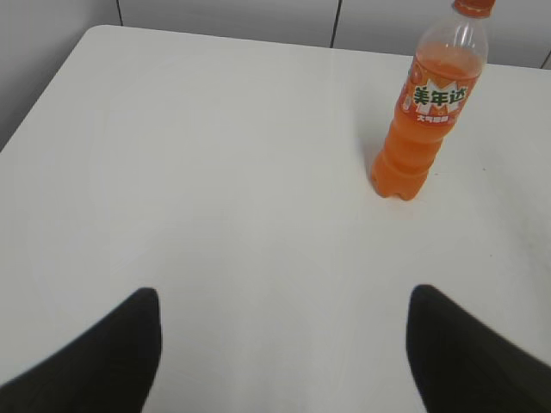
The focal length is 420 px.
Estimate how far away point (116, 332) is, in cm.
9.1
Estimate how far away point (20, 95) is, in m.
0.601
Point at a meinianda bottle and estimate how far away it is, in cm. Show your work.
Location: (430, 113)
Endpoints: (404, 83), (462, 109)
Apparent size = √((462 − 404)² + (109 − 83)²) = 64 px
Physical size ≈ 5.8 cm
Depth = focal length × physical size / apparent size = 420 × 5.8 / 64 = 38.1 cm
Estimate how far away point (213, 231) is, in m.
0.426
